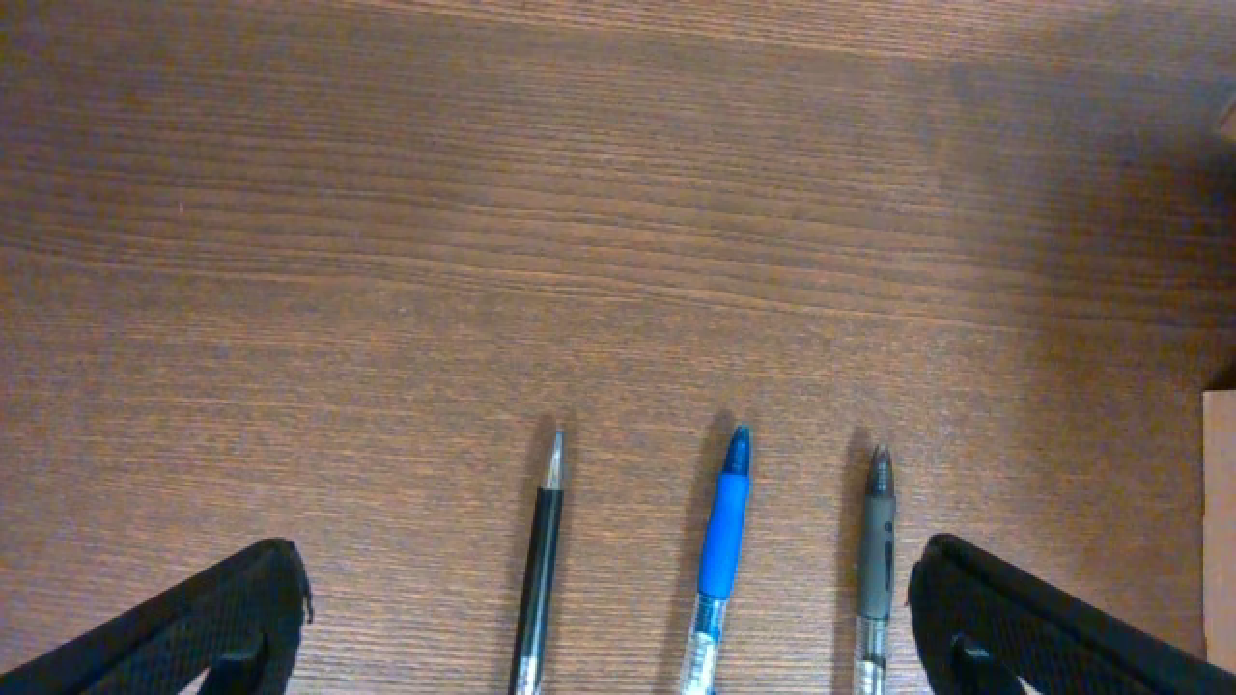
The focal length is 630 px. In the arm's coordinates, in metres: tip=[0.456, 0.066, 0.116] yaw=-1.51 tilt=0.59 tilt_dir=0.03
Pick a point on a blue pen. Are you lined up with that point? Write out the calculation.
Blue pen: at (723, 539)
Where the gripper would land: (607, 494)
Gap right in the image ≈ 0.039 m
Gap up in the image ≈ -0.013 m
Image right, in the arm's axes = (cos(yaw), sin(yaw)) = (cos(-1.51), sin(-1.51)) = (0.061, -0.998)
Image up, in the arm's axes = (-sin(yaw), cos(yaw)) = (0.998, 0.061)
Move = gap right · image right + gap up · image up = 0.039 · (0.061, -0.998) + (-0.013) · (0.998, 0.061) = (-0.011, -0.040) m
Goal = tip + move = (0.456, 0.066) + (-0.011, -0.040) = (0.445, 0.026) m
Length of the move = √((-0.011)² + (-0.040)²) = 0.041 m
Lined up (within 0.02 m)? 0.041 ≥ 0.02, so no
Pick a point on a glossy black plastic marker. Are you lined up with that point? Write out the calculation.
Glossy black plastic marker: at (543, 547)
Where the gripper would land: (607, 494)
Gap right in the image ≈ -0.021 m
Gap up in the image ≈ -0.017 m
Image right, in the arm's axes = (cos(yaw), sin(yaw)) = (cos(-1.51), sin(-1.51)) = (0.061, -0.998)
Image up, in the arm's axes = (-sin(yaw), cos(yaw)) = (0.998, 0.061)
Move = gap right · image right + gap up · image up = -0.021 · (0.061, -0.998) + (-0.017) · (0.998, 0.061) = (-0.018, 0.020) m
Goal = tip + move = (0.456, 0.066) + (-0.018, 0.020) = (0.438, 0.086) m
Length of the move = √((-0.018)² + 0.020²) = 0.027 m
Lined up (within 0.02 m)? 0.027 ≥ 0.02, so no
